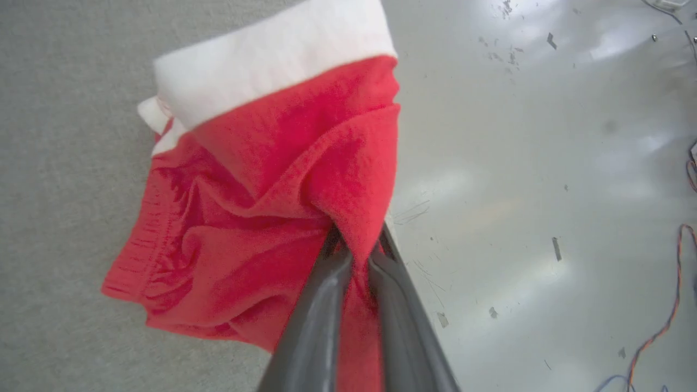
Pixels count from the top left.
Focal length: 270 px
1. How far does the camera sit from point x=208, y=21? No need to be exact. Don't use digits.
seven inches
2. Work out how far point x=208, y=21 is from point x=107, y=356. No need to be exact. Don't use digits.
eight inches
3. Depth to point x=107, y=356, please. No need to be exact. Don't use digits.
five inches
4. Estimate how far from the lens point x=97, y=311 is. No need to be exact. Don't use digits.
five inches
